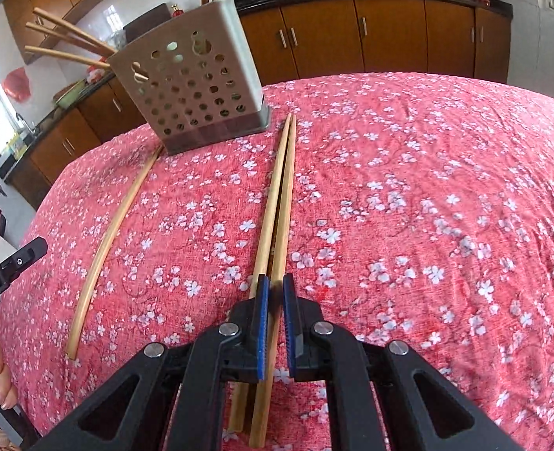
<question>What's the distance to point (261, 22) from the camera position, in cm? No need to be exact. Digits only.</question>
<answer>93</answer>
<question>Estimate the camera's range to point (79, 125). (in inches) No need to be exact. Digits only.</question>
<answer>49</answer>
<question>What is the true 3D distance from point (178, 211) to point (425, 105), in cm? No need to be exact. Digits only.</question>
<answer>29</answer>
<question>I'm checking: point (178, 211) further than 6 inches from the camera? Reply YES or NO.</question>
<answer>YES</answer>
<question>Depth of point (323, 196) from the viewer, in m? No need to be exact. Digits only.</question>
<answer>0.17</answer>
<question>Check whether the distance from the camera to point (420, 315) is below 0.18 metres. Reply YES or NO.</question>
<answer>YES</answer>
